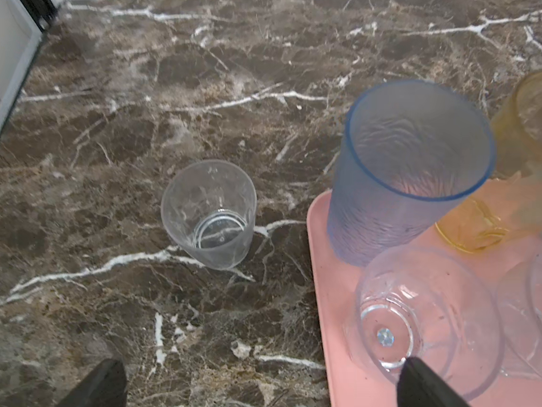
How far off is the spot at (x=78, y=302) from whoever took this picture?
I'd say 11.3 inches.
What's the camera depth reading for the spot at (x=387, y=302)?
10.9 inches, roughly.
distance camera the spot at (x=265, y=28)
Estimated at 17.6 inches.
